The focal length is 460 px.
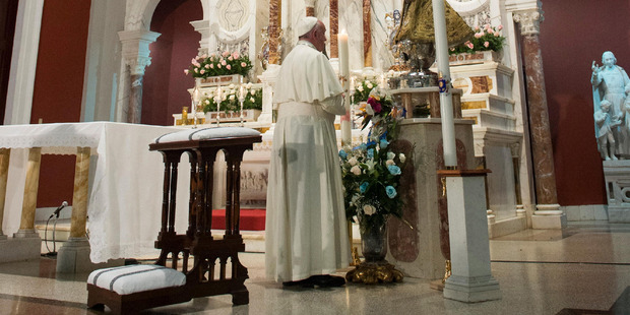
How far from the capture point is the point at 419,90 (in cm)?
320

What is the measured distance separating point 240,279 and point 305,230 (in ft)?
1.67

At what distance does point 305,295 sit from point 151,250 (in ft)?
4.92

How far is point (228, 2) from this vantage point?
28.4ft

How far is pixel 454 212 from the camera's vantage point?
2.44 meters

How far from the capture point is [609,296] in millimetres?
2406

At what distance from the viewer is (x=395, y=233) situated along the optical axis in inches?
126

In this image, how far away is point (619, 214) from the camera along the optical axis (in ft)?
23.1

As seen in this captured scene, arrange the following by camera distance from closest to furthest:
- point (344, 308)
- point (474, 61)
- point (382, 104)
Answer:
1. point (344, 308)
2. point (382, 104)
3. point (474, 61)

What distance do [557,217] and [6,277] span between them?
6572mm

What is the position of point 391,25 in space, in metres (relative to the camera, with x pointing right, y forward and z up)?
(1.18, 7.06, 2.03)

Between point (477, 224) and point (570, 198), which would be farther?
point (570, 198)

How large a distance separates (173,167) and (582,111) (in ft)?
25.5

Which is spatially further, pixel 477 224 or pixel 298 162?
pixel 298 162

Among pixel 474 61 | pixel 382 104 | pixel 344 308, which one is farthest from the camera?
pixel 474 61

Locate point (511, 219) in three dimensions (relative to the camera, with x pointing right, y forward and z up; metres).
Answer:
(2.60, 6.04, -0.83)

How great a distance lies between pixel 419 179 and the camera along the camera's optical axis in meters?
3.11

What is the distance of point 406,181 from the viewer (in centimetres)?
318

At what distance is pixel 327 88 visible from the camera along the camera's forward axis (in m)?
2.84

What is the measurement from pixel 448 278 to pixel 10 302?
239cm

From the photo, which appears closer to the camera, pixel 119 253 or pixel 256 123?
pixel 119 253

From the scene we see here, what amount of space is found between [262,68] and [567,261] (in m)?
5.93

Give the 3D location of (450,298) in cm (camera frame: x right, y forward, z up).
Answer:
(71, 241, -74)
